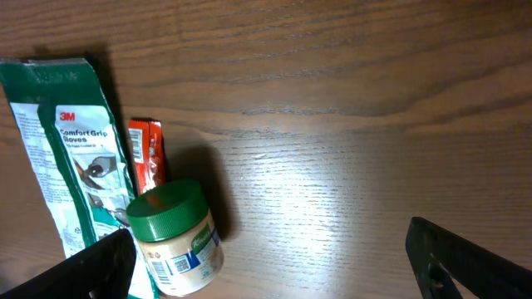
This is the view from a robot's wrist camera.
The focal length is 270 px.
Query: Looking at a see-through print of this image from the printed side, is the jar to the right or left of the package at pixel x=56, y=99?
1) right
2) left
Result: 1)
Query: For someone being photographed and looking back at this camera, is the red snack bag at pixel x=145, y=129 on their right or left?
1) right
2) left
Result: 1)
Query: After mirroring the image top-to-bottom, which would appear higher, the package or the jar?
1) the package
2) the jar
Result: 2)
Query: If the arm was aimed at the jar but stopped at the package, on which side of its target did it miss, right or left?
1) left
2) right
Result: 1)
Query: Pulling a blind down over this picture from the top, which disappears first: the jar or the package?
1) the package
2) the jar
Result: 1)
